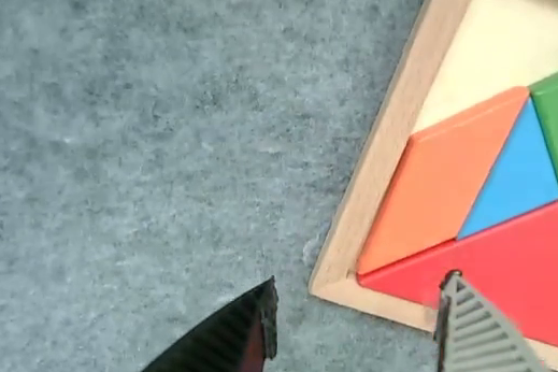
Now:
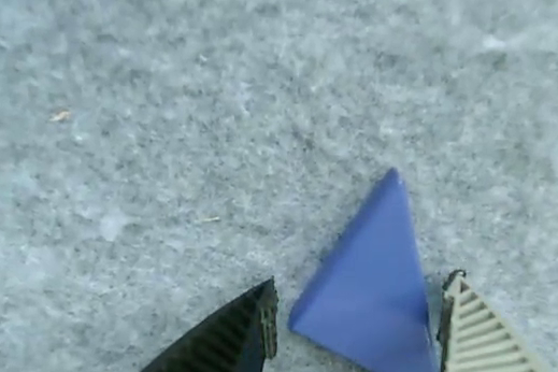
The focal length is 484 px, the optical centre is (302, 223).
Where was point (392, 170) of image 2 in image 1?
hidden
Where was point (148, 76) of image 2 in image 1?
[56, 364]
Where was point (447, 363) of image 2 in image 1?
on the gripper
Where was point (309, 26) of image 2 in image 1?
[124, 317]
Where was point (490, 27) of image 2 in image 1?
[219, 289]
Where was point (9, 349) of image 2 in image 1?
out of view
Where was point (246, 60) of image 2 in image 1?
[101, 342]
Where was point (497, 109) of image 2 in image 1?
hidden
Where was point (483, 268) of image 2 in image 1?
out of view
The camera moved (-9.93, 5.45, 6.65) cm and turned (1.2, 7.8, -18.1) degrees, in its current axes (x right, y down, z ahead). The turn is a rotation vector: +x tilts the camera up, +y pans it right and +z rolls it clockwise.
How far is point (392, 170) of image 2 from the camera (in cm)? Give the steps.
Same point in image 1: hidden, so can't triangulate
Depth ~ 11.2 cm
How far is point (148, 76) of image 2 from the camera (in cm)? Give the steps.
Same point in image 1: (56, 364)
Lens distortion: small
Corrected for the turn = (56, 364) rotated by (-1.2, -7.8, 18.1) degrees = (-72, 286)
Disparity in x = -72 - 148 = -220 px
Pixels from centre = -72 - 302 = -374 px
Depth = (focal length * move right - pixels from centre * move ahead) / disparity = (484 * (-9.93) - (-374) * 6.65) / (-220) = (-4806.12 - (-2487.1)) / (-220) = -2319.02 / (-220) = 10.5 cm
